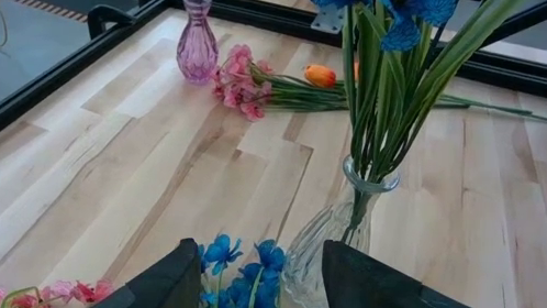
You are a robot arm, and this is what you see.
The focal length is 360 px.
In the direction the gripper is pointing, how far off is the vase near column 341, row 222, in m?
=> 0.138 meters.
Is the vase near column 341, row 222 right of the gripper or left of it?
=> Right.
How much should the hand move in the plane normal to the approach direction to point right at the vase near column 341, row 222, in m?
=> 0.069 meters right / 0.053 meters down.
